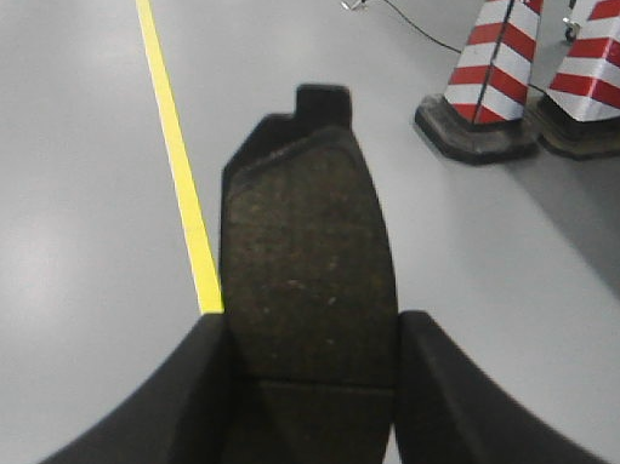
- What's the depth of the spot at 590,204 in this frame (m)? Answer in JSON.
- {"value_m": 1.831}
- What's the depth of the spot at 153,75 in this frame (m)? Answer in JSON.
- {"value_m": 2.181}
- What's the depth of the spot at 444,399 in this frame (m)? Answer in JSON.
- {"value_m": 0.097}
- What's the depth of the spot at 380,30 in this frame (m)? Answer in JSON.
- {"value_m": 2.629}
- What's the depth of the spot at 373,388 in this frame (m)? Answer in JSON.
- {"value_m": 0.128}
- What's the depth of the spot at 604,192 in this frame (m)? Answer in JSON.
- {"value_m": 1.886}
